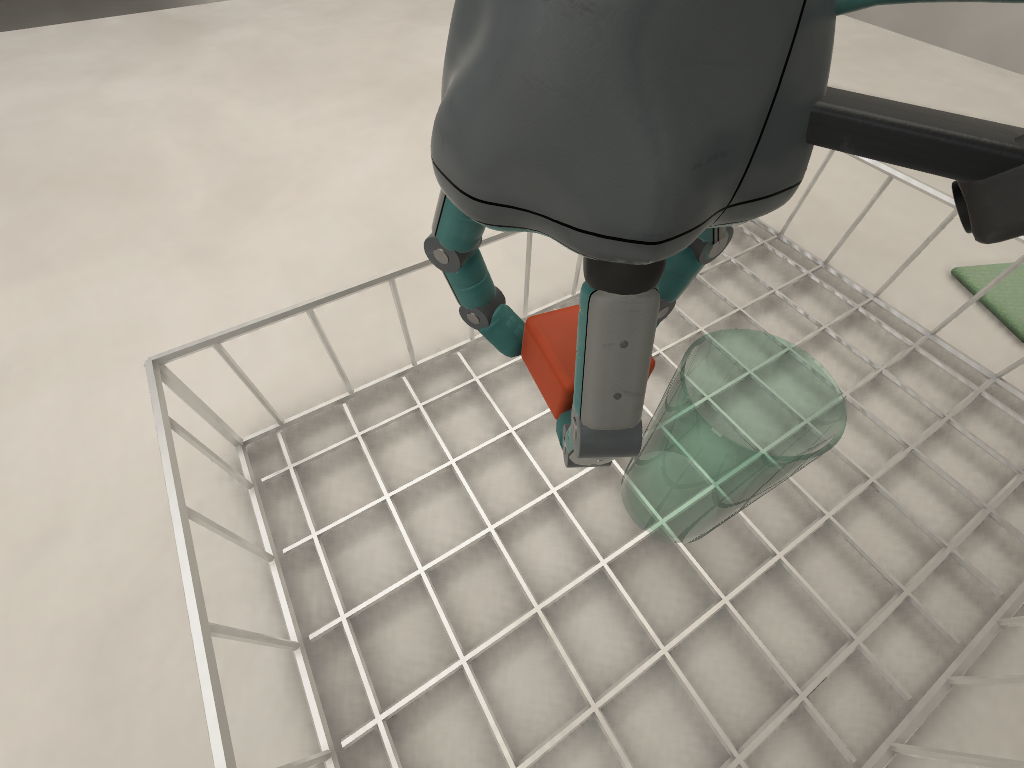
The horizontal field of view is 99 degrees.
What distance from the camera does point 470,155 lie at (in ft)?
0.294

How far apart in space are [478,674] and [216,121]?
3.220ft

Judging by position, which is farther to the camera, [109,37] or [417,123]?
[109,37]

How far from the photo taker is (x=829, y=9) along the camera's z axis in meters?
0.078

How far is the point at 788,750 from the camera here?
0.298 meters

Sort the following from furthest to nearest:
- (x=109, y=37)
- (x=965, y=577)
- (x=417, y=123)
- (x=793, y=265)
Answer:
(x=109, y=37), (x=417, y=123), (x=793, y=265), (x=965, y=577)

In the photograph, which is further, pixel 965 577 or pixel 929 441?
pixel 929 441

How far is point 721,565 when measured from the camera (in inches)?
14.43

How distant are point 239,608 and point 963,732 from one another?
0.537 metres

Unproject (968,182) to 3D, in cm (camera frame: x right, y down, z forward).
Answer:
(8.9, -3.9, 8.5)

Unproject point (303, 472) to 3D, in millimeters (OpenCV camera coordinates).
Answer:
(-195, 83, 408)

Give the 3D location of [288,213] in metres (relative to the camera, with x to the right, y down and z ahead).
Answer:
(-0.327, -0.250, 0.637)

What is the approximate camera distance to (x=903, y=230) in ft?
2.093

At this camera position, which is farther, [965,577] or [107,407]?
[107,407]

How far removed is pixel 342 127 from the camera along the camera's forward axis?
78.7 centimetres

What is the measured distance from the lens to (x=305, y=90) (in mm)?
871

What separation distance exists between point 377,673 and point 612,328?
0.336 metres

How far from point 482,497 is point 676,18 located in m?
0.369

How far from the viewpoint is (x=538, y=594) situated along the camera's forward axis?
1.153ft

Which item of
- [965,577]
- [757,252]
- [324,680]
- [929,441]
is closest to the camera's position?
[324,680]

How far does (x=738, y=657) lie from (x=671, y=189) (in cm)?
37.5

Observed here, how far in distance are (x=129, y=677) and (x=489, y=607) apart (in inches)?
10.38

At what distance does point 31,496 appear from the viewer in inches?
15.37
